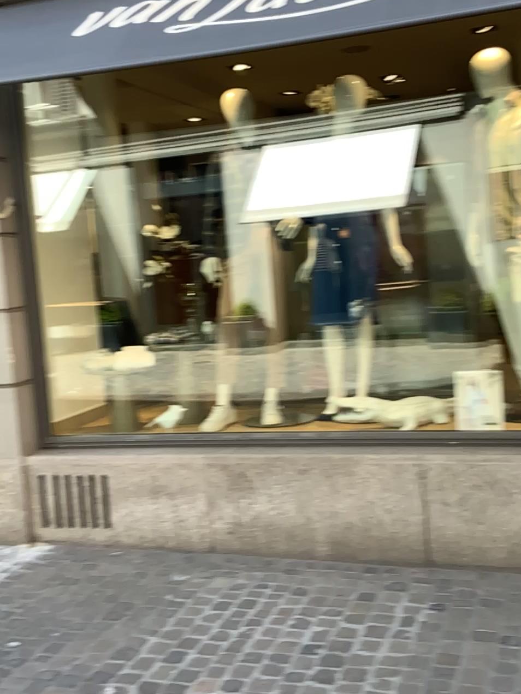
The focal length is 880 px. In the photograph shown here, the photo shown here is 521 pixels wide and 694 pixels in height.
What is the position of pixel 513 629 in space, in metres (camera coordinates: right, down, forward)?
(0.98, 1.09, 3.42)

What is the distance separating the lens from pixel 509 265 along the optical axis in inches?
170

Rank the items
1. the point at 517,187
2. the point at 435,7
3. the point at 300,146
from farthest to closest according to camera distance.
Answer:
the point at 300,146 > the point at 517,187 > the point at 435,7

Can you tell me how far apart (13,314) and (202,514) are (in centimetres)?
149

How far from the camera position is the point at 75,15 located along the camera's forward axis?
13.5 feet

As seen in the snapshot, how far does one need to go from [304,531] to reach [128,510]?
3.14ft

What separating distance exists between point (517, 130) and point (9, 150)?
2.66 meters

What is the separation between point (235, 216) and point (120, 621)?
7.45 ft

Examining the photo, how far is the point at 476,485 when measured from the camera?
4.04 m

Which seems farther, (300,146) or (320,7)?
(300,146)

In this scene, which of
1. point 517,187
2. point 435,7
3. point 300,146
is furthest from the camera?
point 300,146

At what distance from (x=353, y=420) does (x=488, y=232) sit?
1179mm

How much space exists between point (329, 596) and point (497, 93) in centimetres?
259

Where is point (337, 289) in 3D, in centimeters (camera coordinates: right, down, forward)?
(41, -31, 464)

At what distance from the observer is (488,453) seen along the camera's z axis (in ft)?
13.2

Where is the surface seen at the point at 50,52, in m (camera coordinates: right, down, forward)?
(-0.94, -1.33, 3.91)

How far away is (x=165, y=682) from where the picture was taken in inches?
127

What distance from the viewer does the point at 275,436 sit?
4.45 meters

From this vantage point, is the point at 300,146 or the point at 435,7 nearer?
the point at 435,7

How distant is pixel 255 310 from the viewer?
4.94 m

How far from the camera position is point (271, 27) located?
3.55 meters

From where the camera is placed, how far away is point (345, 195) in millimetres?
4692
